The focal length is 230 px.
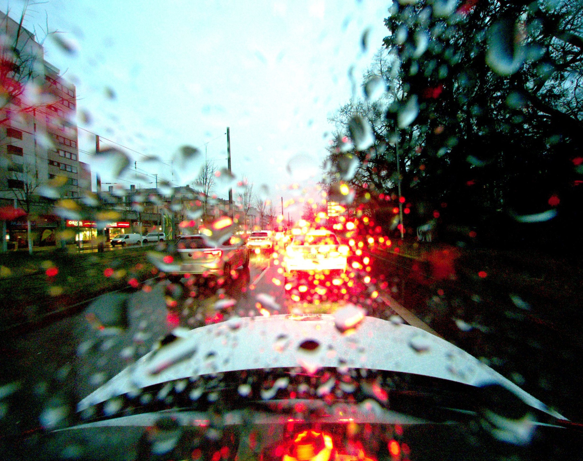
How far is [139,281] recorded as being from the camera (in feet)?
21.4

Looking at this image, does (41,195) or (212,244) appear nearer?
(212,244)

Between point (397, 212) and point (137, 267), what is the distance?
13.8 meters

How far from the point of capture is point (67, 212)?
37211 mm

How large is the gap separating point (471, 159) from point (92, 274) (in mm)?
13154

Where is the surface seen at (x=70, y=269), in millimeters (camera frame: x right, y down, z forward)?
(-8618, 1492, 9392)

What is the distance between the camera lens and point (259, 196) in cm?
3480

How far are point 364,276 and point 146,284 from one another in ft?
19.3

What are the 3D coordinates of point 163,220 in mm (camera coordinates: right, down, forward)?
(-29677, -2384, 55009)

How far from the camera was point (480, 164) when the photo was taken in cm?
649

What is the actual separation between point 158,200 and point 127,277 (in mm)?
28075

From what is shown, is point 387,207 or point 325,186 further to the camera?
point 325,186

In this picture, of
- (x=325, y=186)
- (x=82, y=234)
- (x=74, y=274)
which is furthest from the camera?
(x=82, y=234)

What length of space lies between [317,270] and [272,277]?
119 cm

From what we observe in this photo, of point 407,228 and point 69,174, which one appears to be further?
point 69,174

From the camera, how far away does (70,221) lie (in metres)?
39.2

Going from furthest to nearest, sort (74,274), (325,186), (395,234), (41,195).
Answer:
(41,195) > (325,186) > (395,234) > (74,274)

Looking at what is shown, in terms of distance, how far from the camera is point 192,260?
20.9 feet

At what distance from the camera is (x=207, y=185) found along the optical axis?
14.8 m

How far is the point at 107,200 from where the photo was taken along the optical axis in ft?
106

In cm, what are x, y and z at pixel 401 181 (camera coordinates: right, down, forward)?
(694, -302, 1413)

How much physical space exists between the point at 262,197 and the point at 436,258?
95.3 feet

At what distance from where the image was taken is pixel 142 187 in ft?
82.0
